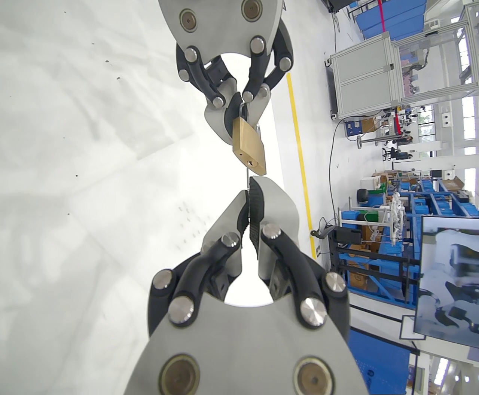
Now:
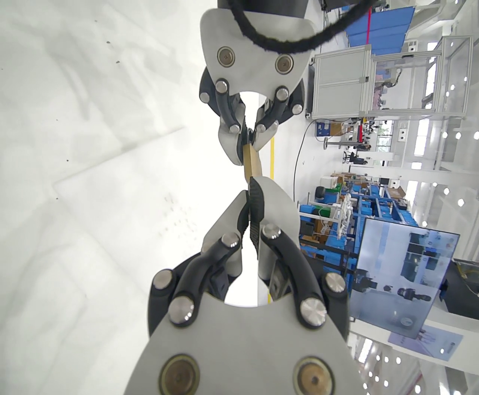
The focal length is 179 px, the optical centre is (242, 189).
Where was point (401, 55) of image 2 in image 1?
[424, 34]
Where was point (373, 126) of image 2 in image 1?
[411, 116]
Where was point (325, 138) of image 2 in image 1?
[358, 137]
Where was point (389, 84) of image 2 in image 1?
[418, 66]
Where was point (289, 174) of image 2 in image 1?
[323, 180]
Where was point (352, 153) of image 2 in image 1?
[393, 148]
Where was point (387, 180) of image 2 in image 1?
[439, 172]
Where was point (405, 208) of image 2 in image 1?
[466, 200]
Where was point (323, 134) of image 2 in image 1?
[355, 132]
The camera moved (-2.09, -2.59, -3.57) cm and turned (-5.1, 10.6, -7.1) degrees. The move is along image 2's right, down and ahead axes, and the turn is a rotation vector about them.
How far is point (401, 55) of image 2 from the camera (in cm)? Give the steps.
In image 1: (424, 34)
Lens distortion: too large to triangulate
Estimated depth ≈ 203.5 cm
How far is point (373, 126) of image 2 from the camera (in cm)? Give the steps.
In image 1: (411, 116)
Lens distortion: too large to triangulate
Estimated depth ≈ 618.2 cm
